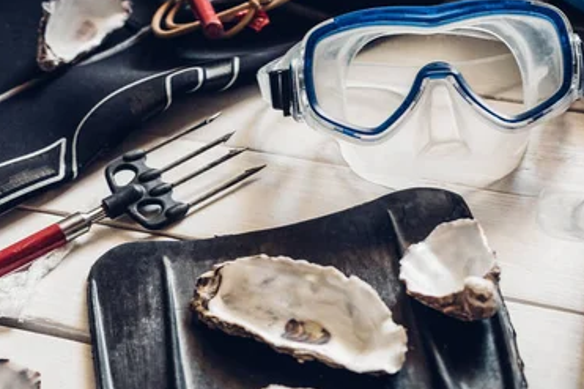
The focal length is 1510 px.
range to the diving mask @ column 432, row 84 ... 794 mm
closer one (the mask lens @ column 410, row 52, the oyster shell @ column 303, row 312) ... the oyster shell
the surface at column 177, row 164 camera depth ... 823 mm
the surface at column 243, row 22/the surface at column 16, row 369 farther from lens ... the surface at column 243, row 22
measured distance the mask lens @ column 410, row 52 to the surface at column 177, row 164 ... 158 mm
the surface at column 299, row 345 / the diving mask @ column 432, row 84 distance ... 172 mm
the surface at column 299, row 345 depth estimate ... 708 mm
